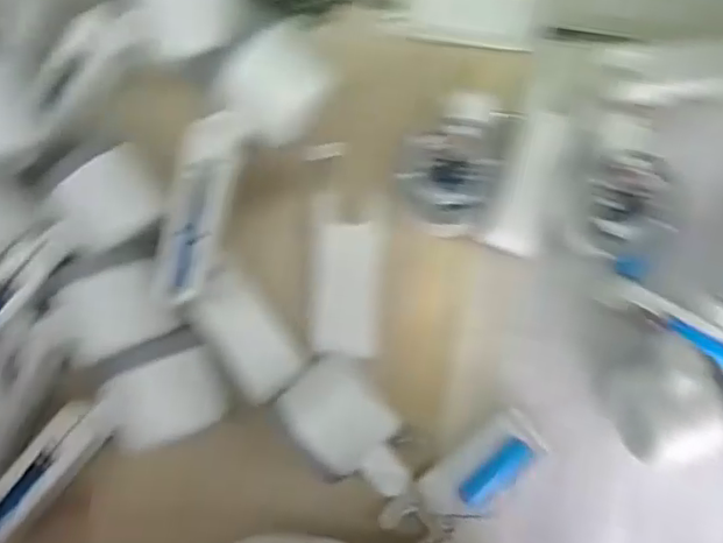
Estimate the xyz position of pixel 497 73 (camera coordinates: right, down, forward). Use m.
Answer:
(0.081, -0.118, 0.419)

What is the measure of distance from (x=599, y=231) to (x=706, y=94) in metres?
0.11

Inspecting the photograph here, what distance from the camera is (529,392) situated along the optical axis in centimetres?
43.5

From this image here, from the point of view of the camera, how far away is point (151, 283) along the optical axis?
1.216 ft

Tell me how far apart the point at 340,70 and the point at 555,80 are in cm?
12.7

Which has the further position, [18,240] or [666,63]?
[666,63]

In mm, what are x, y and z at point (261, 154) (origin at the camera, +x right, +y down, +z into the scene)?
(-60, -70, 413)

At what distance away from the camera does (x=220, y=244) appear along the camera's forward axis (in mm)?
410

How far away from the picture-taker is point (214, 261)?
408 millimetres

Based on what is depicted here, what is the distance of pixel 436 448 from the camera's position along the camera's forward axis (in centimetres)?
42.8

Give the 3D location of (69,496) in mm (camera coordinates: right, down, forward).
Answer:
(-171, 131, 398)

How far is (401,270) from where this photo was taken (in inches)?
16.78

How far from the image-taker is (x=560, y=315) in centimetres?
43.3

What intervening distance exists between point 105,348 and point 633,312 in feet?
1.01

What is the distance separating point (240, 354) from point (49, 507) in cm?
13.9

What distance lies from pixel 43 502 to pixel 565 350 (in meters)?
0.32

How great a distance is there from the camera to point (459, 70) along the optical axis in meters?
0.42

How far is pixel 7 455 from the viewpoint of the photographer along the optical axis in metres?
0.37

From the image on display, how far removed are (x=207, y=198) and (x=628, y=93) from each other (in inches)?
10.09

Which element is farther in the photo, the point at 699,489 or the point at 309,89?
the point at 699,489
